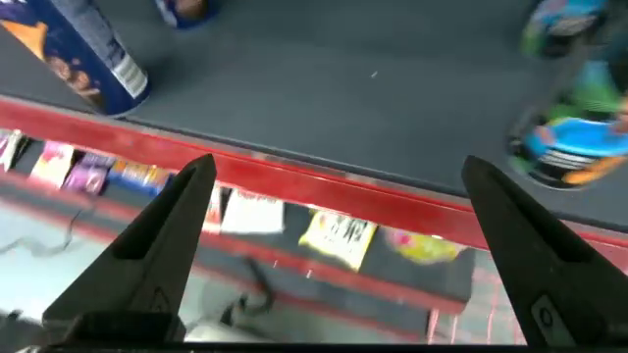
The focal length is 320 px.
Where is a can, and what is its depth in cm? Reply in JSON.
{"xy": [186, 14], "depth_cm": 34.4}
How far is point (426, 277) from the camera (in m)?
0.605
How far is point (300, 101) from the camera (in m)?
0.295
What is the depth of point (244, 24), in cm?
36.0
